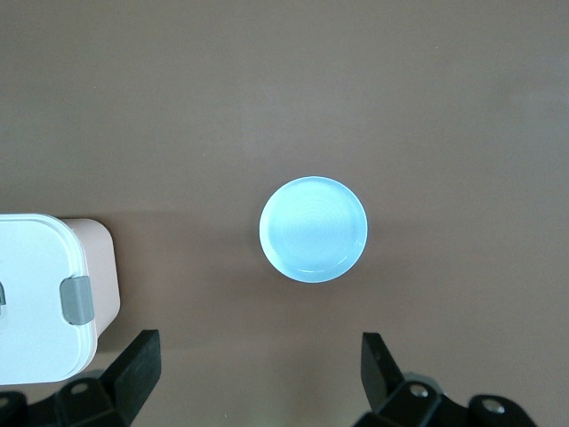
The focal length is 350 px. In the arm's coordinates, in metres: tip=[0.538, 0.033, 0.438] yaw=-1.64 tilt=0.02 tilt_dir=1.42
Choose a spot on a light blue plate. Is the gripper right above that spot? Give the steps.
Light blue plate: at (313, 229)
Where the gripper would land: (282, 220)
Gap right in the image ≈ 0.054 m
Gap up in the image ≈ -0.016 m
Image right, in the arm's axes = (cos(yaw), sin(yaw)) = (cos(-1.64), sin(-1.64)) = (-0.069, -0.998)
Image up, in the arm's axes = (-sin(yaw), cos(yaw)) = (0.998, -0.069)
Move = gap right · image right + gap up · image up = 0.054 · (-0.069, -0.998) + (-0.016) · (0.998, -0.069) = (-0.020, -0.053) m
Goal = tip + move = (0.538, 0.033) + (-0.020, -0.053) = (0.518, -0.020) m
Distance to move = √((-0.020)² + (-0.053)²) = 0.057 m
Lined up (within 0.02 m)? 0.057 ≥ 0.02, so no
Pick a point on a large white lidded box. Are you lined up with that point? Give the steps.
Large white lidded box: at (40, 294)
Where the gripper would land: (282, 220)
Gap right in the image ≈ -0.323 m
Gap up in the image ≈ -0.074 m
Image right, in the arm's axes = (cos(yaw), sin(yaw)) = (cos(-1.64), sin(-1.64)) = (-0.069, -0.998)
Image up, in the arm's axes = (-sin(yaw), cos(yaw)) = (0.998, -0.069)
Move = gap right · image right + gap up · image up = -0.323 · (-0.069, -0.998) + (-0.074) · (0.998, -0.069) = (-0.052, 0.327) m
Goal = tip + move = (0.538, 0.033) + (-0.052, 0.327) = (0.486, 0.360) m
Distance to move = √((-0.052)² + 0.327²) = 0.331 m
Lined up (within 0.02 m)? 0.331 ≥ 0.02, so no
